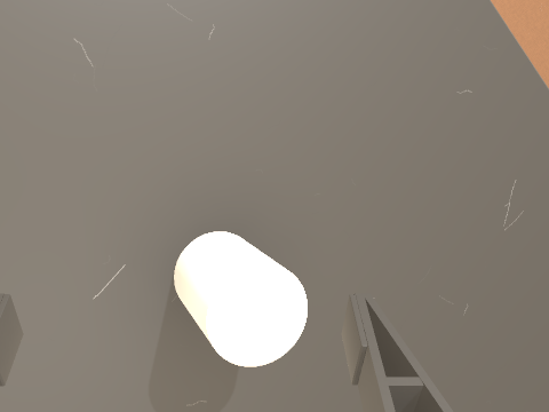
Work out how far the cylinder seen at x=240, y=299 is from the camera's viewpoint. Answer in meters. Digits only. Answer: 0.19
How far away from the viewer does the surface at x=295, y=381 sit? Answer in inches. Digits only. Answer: 10
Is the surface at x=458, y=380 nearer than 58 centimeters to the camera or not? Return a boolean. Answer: True
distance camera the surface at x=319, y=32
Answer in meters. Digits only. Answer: 0.24
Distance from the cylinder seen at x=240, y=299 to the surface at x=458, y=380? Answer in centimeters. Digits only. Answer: 17
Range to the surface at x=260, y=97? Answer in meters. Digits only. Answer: 0.23
